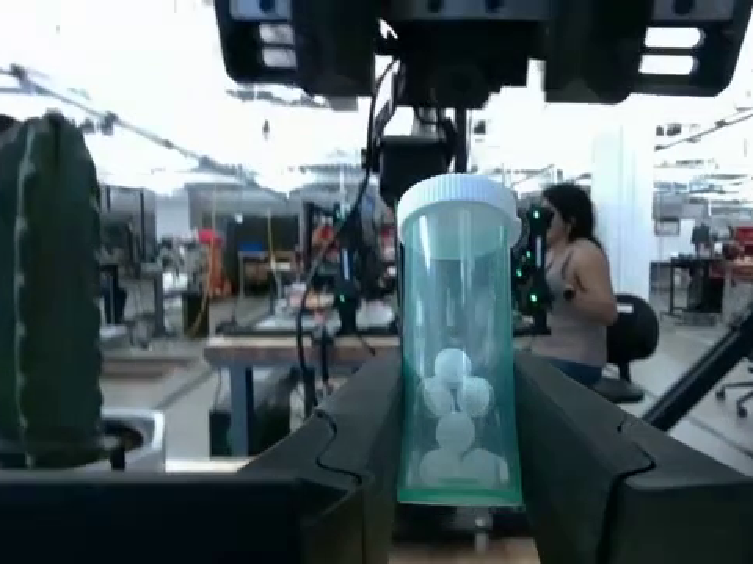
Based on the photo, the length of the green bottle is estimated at 65 mm.
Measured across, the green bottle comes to 22 mm.
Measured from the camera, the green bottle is 99 mm away.
